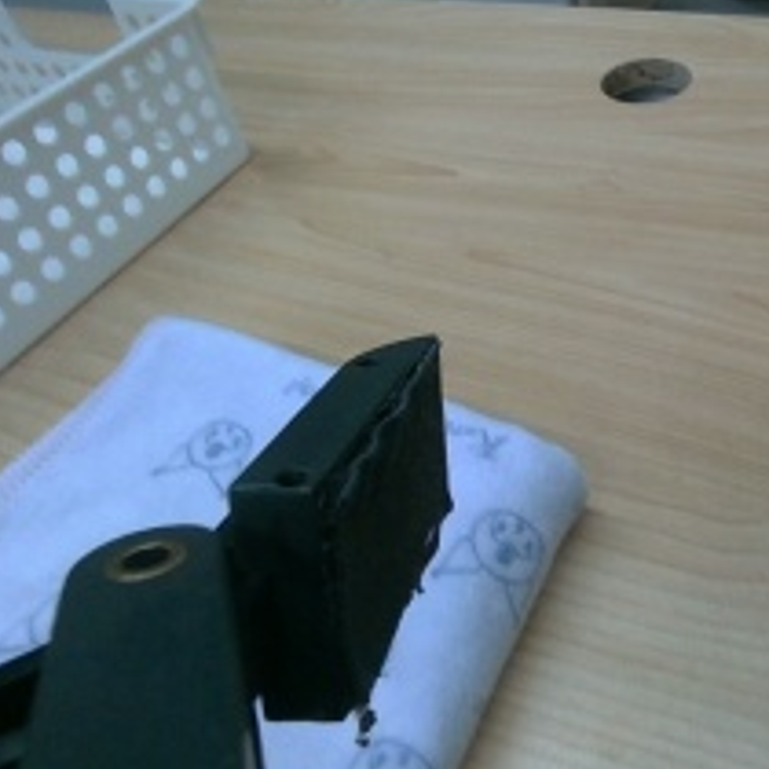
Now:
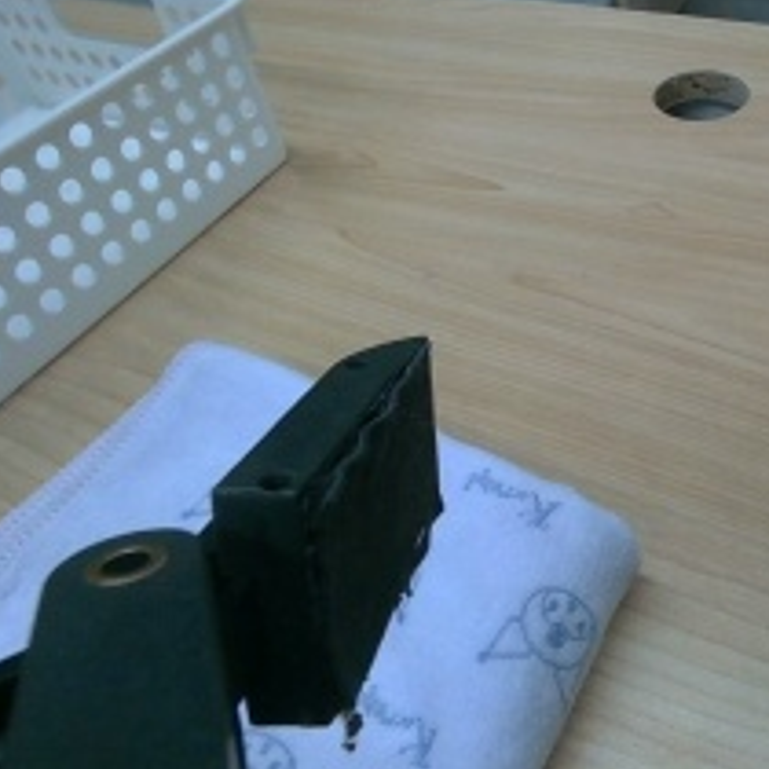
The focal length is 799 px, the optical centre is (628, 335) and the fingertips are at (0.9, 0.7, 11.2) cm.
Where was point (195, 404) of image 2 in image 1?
[162, 373]
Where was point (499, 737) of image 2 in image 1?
[453, 644]
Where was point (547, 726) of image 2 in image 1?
[499, 637]
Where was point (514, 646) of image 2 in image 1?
[465, 562]
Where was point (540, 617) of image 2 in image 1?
[489, 536]
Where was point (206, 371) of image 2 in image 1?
[172, 342]
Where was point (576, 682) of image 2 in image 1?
[526, 600]
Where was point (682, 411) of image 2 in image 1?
[628, 363]
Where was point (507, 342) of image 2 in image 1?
[463, 310]
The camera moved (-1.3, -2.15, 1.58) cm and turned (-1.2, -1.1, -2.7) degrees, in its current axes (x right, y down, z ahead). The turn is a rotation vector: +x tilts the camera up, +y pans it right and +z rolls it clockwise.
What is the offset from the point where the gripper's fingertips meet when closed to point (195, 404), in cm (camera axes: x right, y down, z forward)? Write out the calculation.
Match in image 1: (162, 373)
Lens distortion: small
Corrected for the turn = (162, 373) rotated by (1.2, 1.1, 2.7) degrees = (182, 335)
Parallax in y = 335 - 404 = -69 px
Pixels from centre = 335 - 335 = 0 px
Depth = (focal length * move down - pixels from centre * move ahead) / parallax = (799 * (-2.15) - 0 * 1.58) / (-69) = (-1717.85 - 0) / (-69) = -1717.85 / (-69) = 24.9 cm
Right of the camera = (x - centre x) * depth / focal length = (195 - 628) * 24.9 / 799 = -13.5 cm
Down from the camera = (y - centre y) * depth / focal length = (404 - 335) * 24.9 / 799 = 2.2 cm
Offset = (right, down, depth) - fingertips = (-13.5, 2.2, 24.9) - (0.9, 0.7, 11.2) = (-14.4, 1.5, 13.7) cm
If I closed now, would that point be between the fingertips? no
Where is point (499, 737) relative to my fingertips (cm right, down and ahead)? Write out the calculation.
Match in image 1: (453, 644)
Lens distortion: small
Corrected for the turn = (453, 644) rotated by (1.2, 1.1, 2.7) degrees = (457, 616)
Parallax in y = 616 - 737 = -121 px
Pixels from centre = 616 - 335 = 281 px
Depth = (focal length * move down - pixels from centre * move ahead) / parallax = (799 * (-2.15) - 281 * 1.58) / (-121) = (-1717.85 - 443.98) / (-121) = -2161.83 / (-121) = 17.9 cm
Right of the camera = (x - centre x) * depth / focal length = (499 - 628) * 17.9 / 799 = -2.9 cm
Down from the camera = (y - centre y) * depth / focal length = (737 - 335) * 17.9 / 799 = 9.0 cm
Offset = (right, down, depth) - fingertips = (-2.9, 9.0, 17.9) - (0.9, 0.7, 11.2) = (-3.8, 8.3, 6.7) cm
If I closed now, would that point be between the fingertips? no
